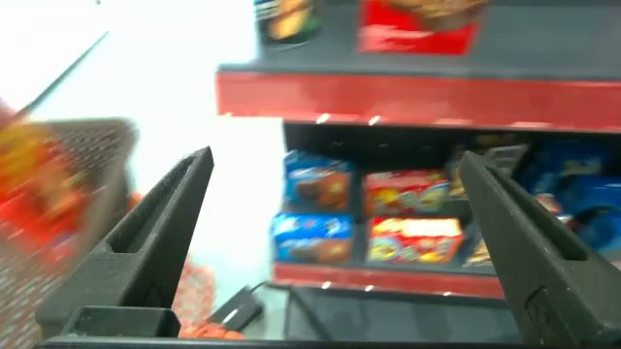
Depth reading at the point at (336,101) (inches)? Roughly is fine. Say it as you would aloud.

eleven inches

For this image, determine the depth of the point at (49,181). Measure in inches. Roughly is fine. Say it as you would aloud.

ten inches

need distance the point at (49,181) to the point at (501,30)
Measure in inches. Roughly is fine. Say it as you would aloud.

seventeen inches

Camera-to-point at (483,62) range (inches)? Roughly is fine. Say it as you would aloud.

ten inches

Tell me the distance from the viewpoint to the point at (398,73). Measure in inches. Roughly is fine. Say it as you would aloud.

ten inches

